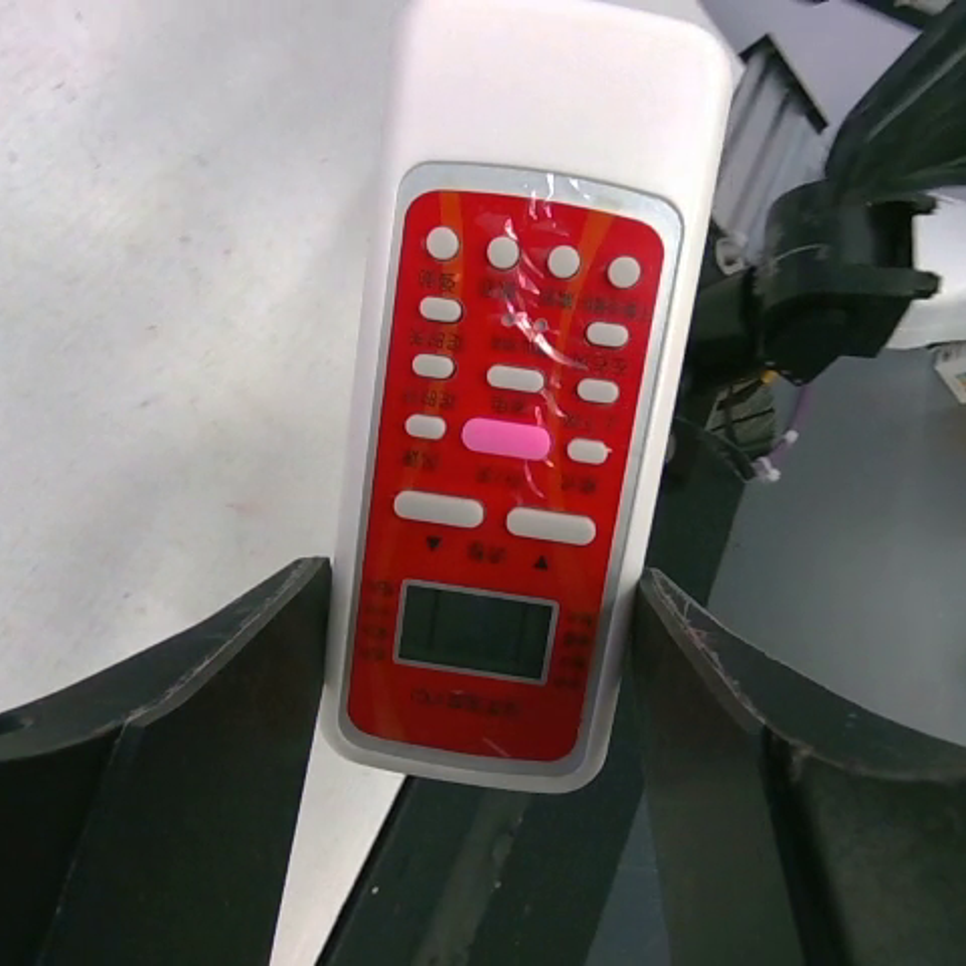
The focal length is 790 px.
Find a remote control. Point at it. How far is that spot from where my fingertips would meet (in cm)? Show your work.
Where the fingertips would meet: at (476, 583), depth ≈ 14.9 cm
Remote control: at (558, 125), depth ≈ 11.9 cm
Ahead = object depth − fingertip depth = 11.9 − 14.9 = -3.0 cm
Right of the fingertips ≈ 1.3 cm
Down from the fingertips ≈ -7.3 cm
Distance = √(ahead² + right² + down²) = √((-3.0)² + 1.3² + (-7.3)²) = 8.0 cm
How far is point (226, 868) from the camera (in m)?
0.09
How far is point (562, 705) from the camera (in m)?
0.14
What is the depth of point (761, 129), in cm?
61.2
